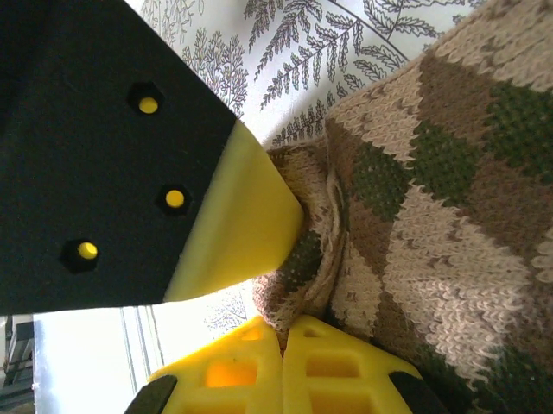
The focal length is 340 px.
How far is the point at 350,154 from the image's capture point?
0.254ft

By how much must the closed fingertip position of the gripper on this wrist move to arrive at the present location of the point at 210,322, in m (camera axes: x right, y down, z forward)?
(-0.032, 0.016, 0.058)

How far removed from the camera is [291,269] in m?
0.083

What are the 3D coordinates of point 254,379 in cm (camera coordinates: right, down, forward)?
(-0.5, 3.7, 7.2)

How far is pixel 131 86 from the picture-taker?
5.3cm

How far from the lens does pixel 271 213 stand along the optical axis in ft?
0.242

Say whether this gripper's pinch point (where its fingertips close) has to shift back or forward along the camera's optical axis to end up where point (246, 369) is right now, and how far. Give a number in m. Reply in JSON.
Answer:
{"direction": "back", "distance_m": 0.021}

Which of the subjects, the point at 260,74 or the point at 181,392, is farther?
the point at 260,74

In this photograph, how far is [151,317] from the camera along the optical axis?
8.05 inches

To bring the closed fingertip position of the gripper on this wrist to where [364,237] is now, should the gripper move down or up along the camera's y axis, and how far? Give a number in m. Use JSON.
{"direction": "up", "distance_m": 0.029}

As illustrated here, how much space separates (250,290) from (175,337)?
7.7cm

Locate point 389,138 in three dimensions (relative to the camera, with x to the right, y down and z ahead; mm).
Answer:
(23, -14, 69)

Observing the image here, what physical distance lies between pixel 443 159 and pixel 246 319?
9.7 cm

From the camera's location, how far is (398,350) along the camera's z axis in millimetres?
71

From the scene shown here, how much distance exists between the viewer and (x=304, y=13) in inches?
4.29

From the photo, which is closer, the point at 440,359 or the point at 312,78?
the point at 440,359

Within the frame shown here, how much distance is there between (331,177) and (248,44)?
0.077 meters

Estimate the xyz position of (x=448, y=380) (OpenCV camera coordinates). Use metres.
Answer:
(0.032, 0.032, 0.062)

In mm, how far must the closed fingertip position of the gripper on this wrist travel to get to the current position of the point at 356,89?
71

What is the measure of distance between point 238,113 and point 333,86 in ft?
0.161

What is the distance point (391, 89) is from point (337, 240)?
0.036 metres

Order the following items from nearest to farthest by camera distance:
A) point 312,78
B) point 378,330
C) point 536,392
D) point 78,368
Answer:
1. point 536,392
2. point 378,330
3. point 312,78
4. point 78,368

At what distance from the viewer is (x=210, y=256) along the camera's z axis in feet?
0.203

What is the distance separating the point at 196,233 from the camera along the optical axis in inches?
2.38

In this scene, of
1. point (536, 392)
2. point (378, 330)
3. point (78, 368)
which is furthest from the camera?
point (78, 368)
